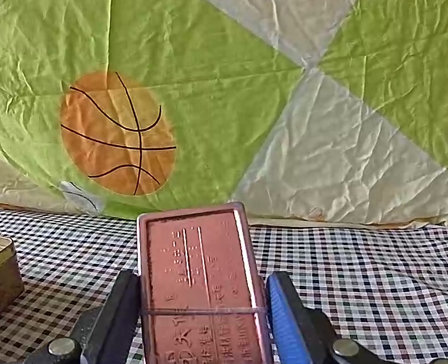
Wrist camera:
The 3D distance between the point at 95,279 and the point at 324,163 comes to 30 centimetres.
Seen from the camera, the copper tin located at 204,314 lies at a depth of 11 centimetres.
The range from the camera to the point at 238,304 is 11 centimetres.
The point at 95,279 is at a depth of 32 centimetres.
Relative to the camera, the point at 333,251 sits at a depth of 39 centimetres.
